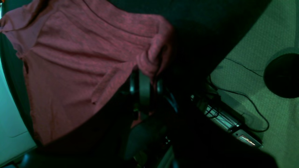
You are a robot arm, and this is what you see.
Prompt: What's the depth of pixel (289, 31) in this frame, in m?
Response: 0.571

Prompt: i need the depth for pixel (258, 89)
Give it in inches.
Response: 27.3

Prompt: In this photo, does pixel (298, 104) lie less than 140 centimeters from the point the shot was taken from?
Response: yes

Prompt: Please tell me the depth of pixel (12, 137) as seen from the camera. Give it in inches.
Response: 23.7

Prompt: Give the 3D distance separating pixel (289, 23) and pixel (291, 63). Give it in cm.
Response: 18.0

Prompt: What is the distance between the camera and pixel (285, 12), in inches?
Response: 22.1

